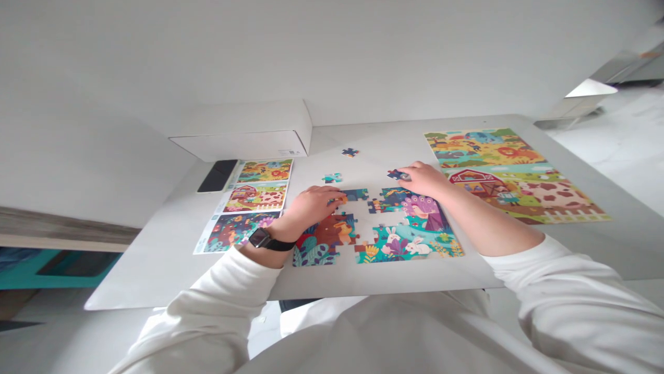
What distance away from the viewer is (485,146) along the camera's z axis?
0.48 meters

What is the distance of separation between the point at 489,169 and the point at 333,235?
506 millimetres

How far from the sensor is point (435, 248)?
31.4cm

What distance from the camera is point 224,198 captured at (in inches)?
20.19

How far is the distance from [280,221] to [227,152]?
0.40 metres

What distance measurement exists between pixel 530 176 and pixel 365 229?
1.677 ft

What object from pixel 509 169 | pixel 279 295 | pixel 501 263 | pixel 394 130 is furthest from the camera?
pixel 394 130

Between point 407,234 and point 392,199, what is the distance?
0.12m

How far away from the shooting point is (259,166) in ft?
1.91

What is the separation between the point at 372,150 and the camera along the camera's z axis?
55.0 centimetres

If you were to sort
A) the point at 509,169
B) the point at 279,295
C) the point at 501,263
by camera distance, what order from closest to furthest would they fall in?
the point at 501,263
the point at 279,295
the point at 509,169

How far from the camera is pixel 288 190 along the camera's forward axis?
492 millimetres

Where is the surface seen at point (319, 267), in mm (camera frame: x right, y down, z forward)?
(-25, 219, 337)

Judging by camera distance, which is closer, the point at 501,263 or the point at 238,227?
the point at 501,263

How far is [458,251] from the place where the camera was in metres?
0.30

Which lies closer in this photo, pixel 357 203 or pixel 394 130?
pixel 357 203

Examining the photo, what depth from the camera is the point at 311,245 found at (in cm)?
37.0

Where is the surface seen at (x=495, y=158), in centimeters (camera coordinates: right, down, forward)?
(50.5, -11.9, 44.5)

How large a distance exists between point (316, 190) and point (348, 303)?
1.181 feet

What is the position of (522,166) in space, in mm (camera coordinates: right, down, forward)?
(561, -81, 411)

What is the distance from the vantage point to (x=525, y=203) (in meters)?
0.34

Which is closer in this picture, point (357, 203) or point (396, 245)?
point (396, 245)

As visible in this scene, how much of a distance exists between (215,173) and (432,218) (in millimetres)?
649
